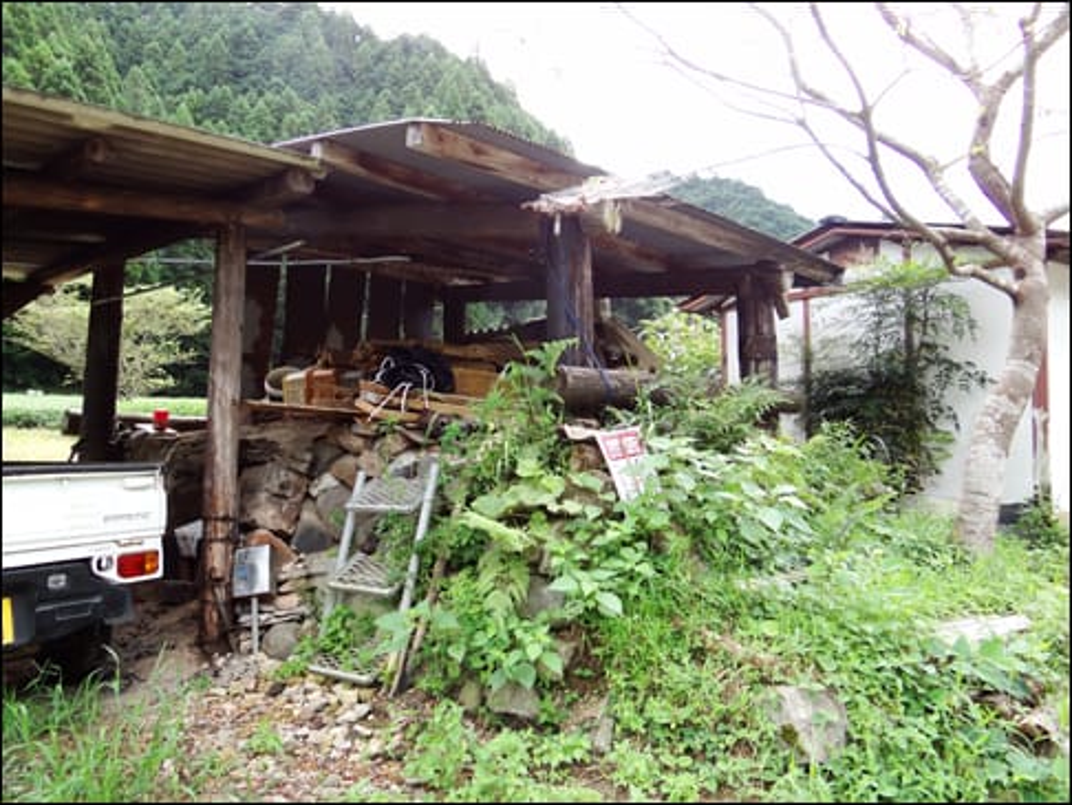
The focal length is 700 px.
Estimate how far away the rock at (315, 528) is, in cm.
467.6
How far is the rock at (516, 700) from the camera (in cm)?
309.0
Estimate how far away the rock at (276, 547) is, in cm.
451.4
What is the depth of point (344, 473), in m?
4.918
